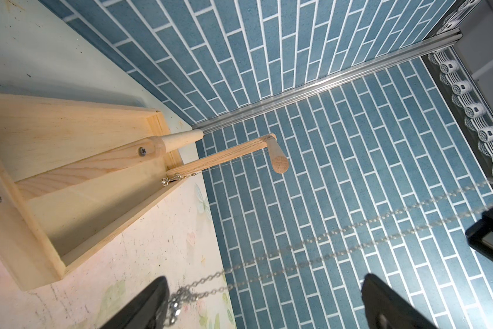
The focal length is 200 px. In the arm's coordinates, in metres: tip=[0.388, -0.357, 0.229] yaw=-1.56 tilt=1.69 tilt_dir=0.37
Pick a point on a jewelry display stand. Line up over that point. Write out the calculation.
Jewelry display stand: pixel (81, 135)
Spot straight below the gripper: left of the picture
Offset right in the picture ≈ -0.147 m (as if seen from straight overhead; perspective puts the point's pixel right of the landing spot)
Offset up in the picture ≈ 0.172 m
Picture right, in the arm's axes = (cos(yaw), sin(yaw)) = (cos(-1.56), sin(-1.56)) = (0.011, -1.000)
Picture up, in the arm's axes = (-sin(yaw), cos(yaw)) = (1.000, 0.011)
Move = offset right × picture right + offset up × picture up = -0.147 × (0.011, -1.000) + 0.172 × (1.000, 0.011) = (0.170, 0.149) m
Goal = tip + move = (0.388, -0.357) + (0.170, 0.149) = (0.558, -0.208) m
Distance to move = √(0.170² + 0.149²) = 0.226 m
Lined up already (within 0.02 m)? 0.226 ≥ 0.02, so no
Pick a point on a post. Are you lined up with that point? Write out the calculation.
Post: pixel (234, 153)
Spot straight below the gripper: left of the picture
Offset right in the picture ≈ -0.063 m (as if seen from straight overhead; perspective puts the point's pixel right of the landing spot)
Offset up in the picture ≈ 0.311 m
Picture right, in the arm's axes = (cos(yaw), sin(yaw)) = (cos(-1.56), sin(-1.56)) = (0.011, -1.000)
Picture up, in the arm's axes = (-sin(yaw), cos(yaw)) = (1.000, 0.011)
Move = offset right × picture right + offset up × picture up = -0.063 × (0.011, -1.000) + 0.311 × (1.000, 0.011) = (0.310, 0.066) m
Goal = tip + move = (0.388, -0.357) + (0.310, 0.066) = (0.698, -0.291) m
Distance to move = √(0.310² + 0.066²) = 0.317 m
Lined up (within 0.02 m)? 0.317 ≥ 0.02, so no
